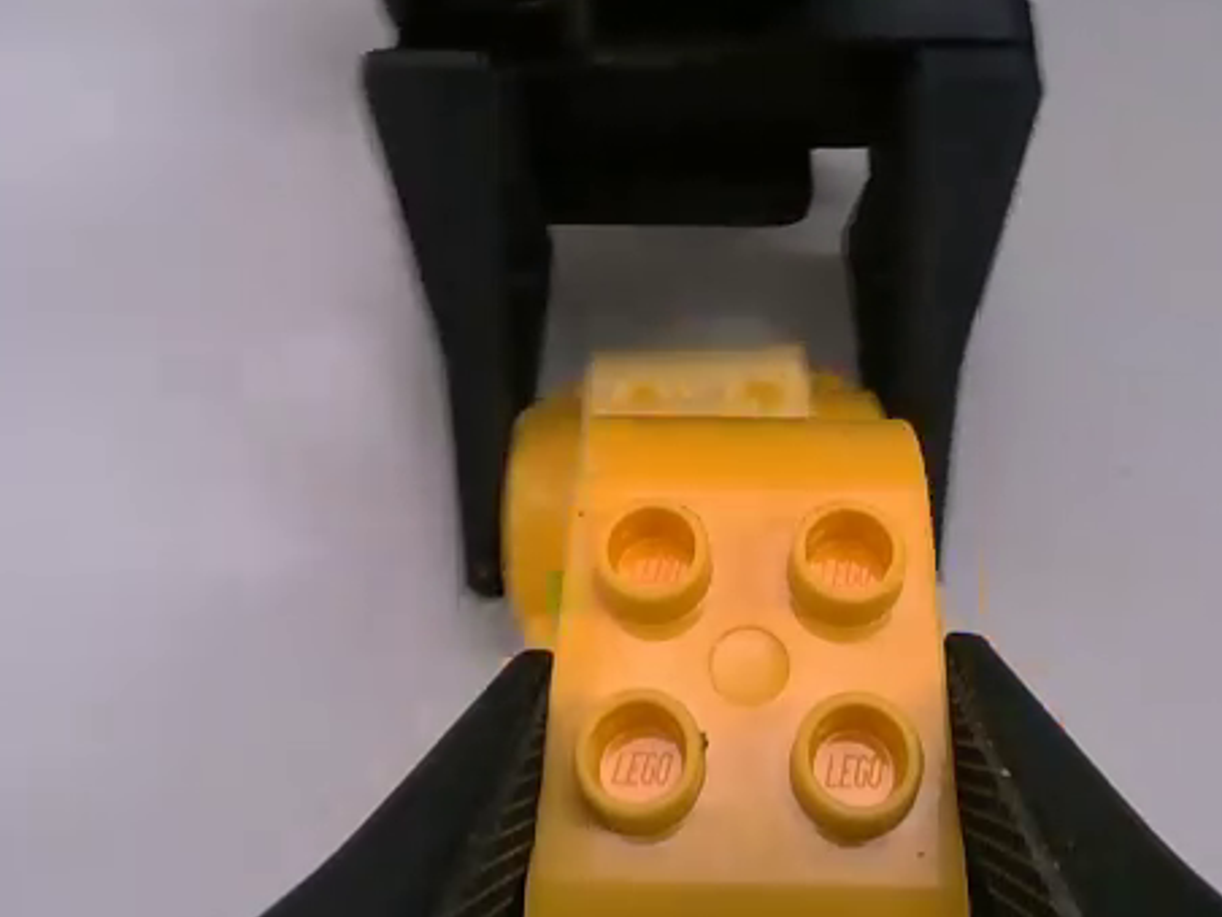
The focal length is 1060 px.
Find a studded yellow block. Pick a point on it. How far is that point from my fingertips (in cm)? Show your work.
Where the fingertips would meet: at (747, 704), depth ≈ 9.5 cm
Studded yellow block: at (715, 512), depth ≈ 9.3 cm
Forward = object depth - fingertip depth = 9.3 - 9.5 = -0.2 cm
Right of the fingertips ≈ -0.3 cm
Down from the fingertips ≈ -1.8 cm
Distance = √(forward² + right² + down²) = √((-0.2)² + (-0.3)² + (-1.8)²) = 1.8 cm
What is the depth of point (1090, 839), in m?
0.060
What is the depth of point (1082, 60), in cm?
27.9
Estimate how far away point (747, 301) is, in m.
0.219
